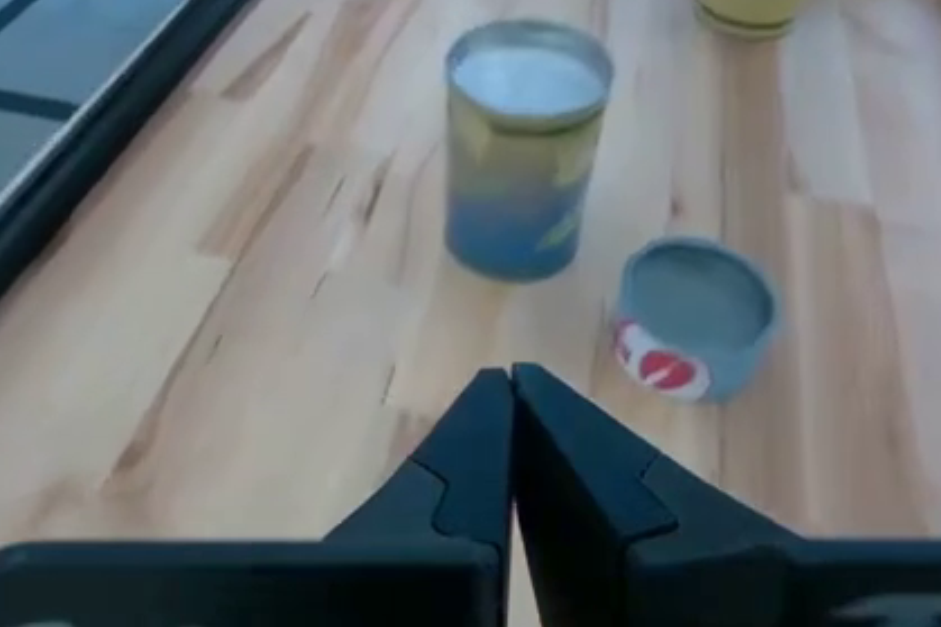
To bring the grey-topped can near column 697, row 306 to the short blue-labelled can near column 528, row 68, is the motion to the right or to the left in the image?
left
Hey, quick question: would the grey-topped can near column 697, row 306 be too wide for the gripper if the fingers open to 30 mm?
Yes.
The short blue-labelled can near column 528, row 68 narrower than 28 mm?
No.
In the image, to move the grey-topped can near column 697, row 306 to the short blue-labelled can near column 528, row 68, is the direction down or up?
up
